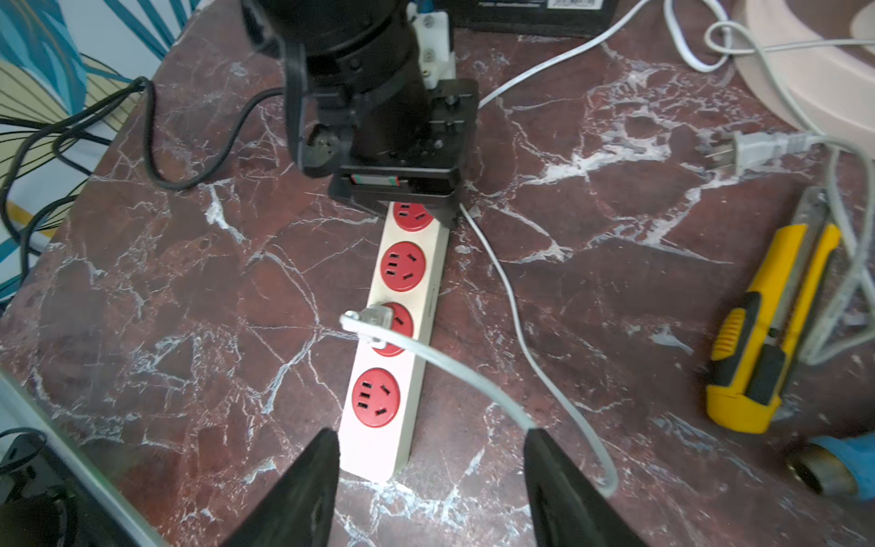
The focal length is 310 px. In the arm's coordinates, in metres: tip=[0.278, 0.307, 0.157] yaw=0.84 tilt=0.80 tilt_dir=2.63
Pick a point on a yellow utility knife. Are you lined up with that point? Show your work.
Yellow utility knife: at (767, 331)
Where the gripper would land, going straight down: (474, 407)
Offset right in the image ≈ 0.181 m
Offset up in the image ≈ 0.045 m
Image right, in the arm's axes = (cos(yaw), sin(yaw)) = (cos(0.84), sin(0.84)) = (0.667, 0.745)
Image up, in the arm's axes = (-sin(yaw), cos(yaw)) = (-0.745, 0.667)
Move = offset right × image right + offset up × image up = 0.181 × (0.667, 0.745) + 0.045 × (-0.745, 0.667) = (0.087, 0.165) m
Goal = tip + move = (0.278, 0.307) + (0.087, 0.165) = (0.365, 0.472) m
Length of the move = √(0.087² + 0.165²) = 0.187 m
Lined up (within 0.02 m)? 0.187 ≥ 0.02, so no
